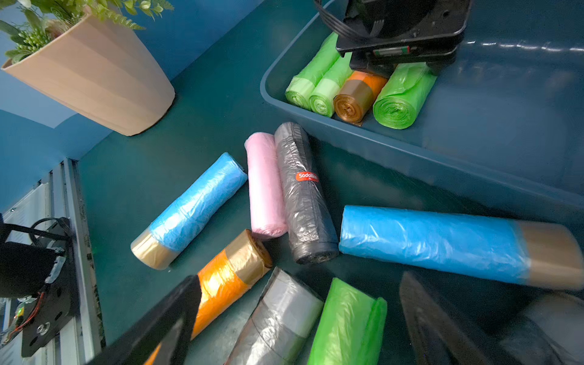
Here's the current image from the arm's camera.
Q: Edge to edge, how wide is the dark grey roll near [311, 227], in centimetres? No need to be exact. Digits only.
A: 4
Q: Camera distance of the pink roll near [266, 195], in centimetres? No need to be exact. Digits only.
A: 23
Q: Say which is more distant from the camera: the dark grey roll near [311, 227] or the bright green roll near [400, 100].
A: bright green roll
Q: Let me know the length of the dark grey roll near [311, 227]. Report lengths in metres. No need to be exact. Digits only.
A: 0.16
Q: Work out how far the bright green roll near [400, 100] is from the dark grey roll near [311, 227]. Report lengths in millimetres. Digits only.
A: 157
